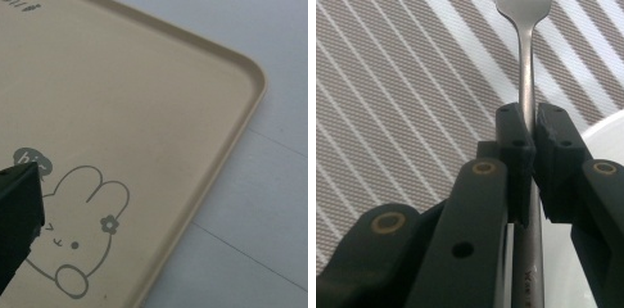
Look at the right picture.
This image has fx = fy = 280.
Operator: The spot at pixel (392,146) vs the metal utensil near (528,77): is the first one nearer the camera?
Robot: No
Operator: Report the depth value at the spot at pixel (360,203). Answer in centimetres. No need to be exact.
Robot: 15 cm
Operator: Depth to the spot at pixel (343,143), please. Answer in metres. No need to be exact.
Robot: 0.16 m
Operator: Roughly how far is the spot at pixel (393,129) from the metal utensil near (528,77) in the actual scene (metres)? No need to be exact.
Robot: 0.08 m
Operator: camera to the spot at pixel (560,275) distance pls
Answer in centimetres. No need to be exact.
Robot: 14 cm
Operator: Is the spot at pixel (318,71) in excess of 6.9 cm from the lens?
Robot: Yes
